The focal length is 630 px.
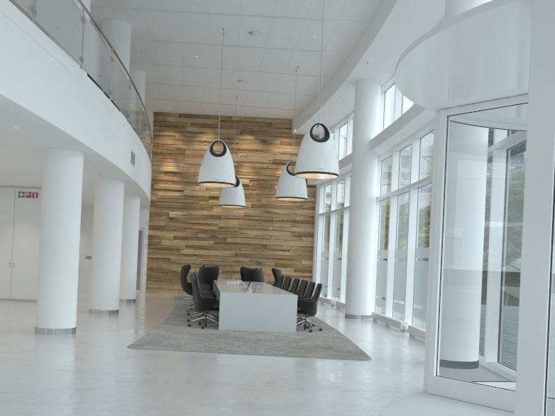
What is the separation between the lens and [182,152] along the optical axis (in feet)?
76.7

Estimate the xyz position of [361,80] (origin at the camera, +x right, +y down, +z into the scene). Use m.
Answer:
(2.14, -3.25, 16.56)

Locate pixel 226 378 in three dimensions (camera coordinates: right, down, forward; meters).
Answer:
(-0.59, 1.97, 7.10)

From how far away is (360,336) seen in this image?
39.8 ft

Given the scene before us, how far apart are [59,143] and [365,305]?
29.7 ft

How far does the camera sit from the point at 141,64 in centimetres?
1773

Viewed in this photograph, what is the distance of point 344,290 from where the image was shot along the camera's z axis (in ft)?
65.8

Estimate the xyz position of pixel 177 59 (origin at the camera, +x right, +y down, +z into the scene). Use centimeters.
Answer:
(-270, -399, 1726)

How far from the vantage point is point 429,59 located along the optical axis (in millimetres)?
5438

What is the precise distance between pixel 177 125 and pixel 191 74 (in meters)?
5.05

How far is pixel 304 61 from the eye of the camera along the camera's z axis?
17.1 metres

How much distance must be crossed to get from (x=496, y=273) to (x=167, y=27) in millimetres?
10882

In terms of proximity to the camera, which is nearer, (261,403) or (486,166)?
(261,403)

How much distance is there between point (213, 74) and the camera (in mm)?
18515

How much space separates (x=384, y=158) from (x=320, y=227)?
6.86m

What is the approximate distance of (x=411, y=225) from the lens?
13.9 m

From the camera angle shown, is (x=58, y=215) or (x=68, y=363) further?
(x=58, y=215)

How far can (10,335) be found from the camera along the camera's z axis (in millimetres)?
9770

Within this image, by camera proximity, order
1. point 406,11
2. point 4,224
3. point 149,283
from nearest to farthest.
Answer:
point 406,11
point 4,224
point 149,283

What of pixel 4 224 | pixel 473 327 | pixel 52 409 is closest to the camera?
pixel 52 409

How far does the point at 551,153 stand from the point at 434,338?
11.1 ft

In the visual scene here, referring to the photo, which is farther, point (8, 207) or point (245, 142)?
point (245, 142)

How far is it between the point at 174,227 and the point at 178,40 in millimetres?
8932
